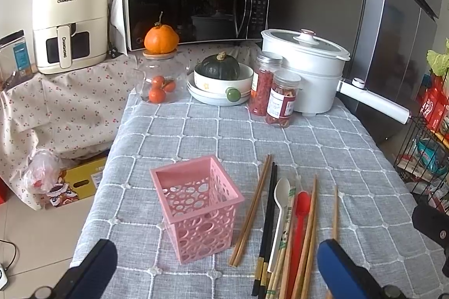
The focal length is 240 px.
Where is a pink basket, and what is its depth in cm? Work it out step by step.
Location: (199, 197)
Endpoints: (189, 160), (216, 252)
Size in pixels = sqrt((216 - 189)**2 + (252 - 160)**2) = 96 px
Physical size ~ 11.5 cm
Distance from the camera = focal length * physical size / size in pixels = 240 * 11.5 / 96 = 28.8 cm
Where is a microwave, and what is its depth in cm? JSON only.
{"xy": [208, 0], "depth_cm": 54.0}
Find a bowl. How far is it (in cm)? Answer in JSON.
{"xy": [219, 86], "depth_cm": 51.1}
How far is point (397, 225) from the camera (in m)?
0.316
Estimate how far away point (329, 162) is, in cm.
43.3
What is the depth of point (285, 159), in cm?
43.0
